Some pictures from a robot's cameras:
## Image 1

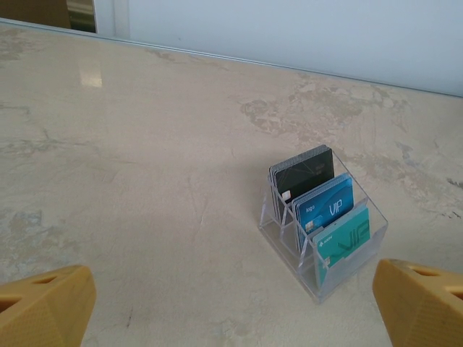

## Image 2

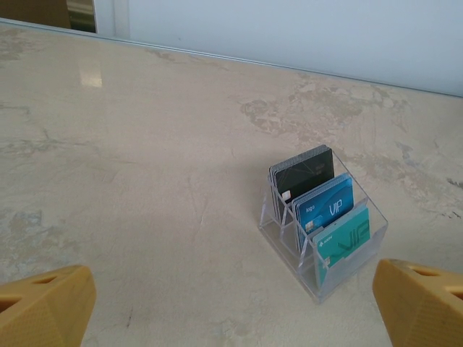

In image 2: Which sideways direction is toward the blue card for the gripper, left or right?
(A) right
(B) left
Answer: (A) right
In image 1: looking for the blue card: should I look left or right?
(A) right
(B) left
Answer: (A) right
